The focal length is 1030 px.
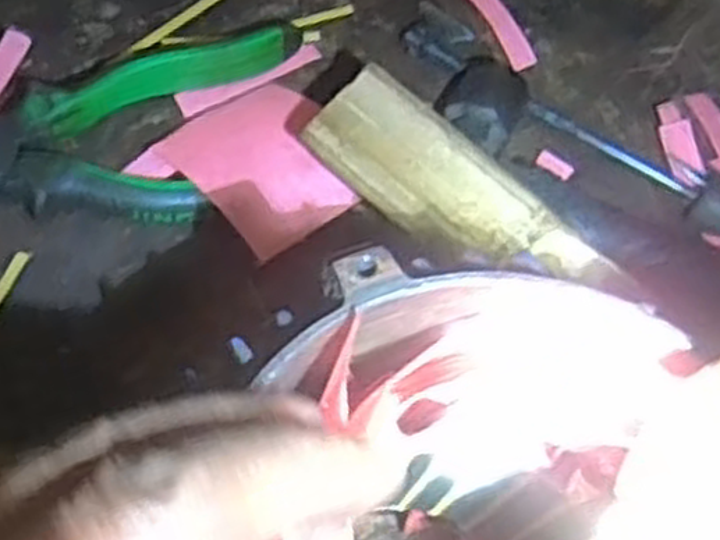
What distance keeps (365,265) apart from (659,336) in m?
0.07

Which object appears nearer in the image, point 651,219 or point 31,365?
point 31,365

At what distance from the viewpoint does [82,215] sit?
0.41 m

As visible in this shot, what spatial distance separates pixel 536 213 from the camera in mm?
402

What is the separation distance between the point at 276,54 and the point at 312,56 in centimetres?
2.0

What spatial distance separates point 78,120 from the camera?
420 millimetres

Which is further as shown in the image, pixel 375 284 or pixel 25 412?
pixel 25 412

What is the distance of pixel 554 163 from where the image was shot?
1.503ft

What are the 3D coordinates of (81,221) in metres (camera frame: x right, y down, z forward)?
(-0.114, -0.020, 0.411)

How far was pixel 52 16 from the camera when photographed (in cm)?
45.8

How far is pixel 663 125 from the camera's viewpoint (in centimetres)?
47.7

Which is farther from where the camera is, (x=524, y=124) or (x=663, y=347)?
(x=524, y=124)

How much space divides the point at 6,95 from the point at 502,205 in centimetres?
21.3

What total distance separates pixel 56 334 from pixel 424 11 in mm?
236

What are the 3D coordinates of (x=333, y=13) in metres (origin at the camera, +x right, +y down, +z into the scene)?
(-0.013, -0.122, 0.489)

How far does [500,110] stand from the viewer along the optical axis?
441 mm

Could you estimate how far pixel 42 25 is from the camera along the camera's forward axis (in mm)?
454

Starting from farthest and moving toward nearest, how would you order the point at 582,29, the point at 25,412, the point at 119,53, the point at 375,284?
1. the point at 582,29
2. the point at 119,53
3. the point at 25,412
4. the point at 375,284

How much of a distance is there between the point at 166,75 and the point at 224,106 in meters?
0.03

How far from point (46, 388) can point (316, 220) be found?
125 mm

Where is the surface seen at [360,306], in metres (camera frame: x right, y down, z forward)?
(0.000, 0.008, 0.235)

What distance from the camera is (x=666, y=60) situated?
0.51 metres

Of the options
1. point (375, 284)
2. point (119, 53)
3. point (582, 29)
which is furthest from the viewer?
point (582, 29)
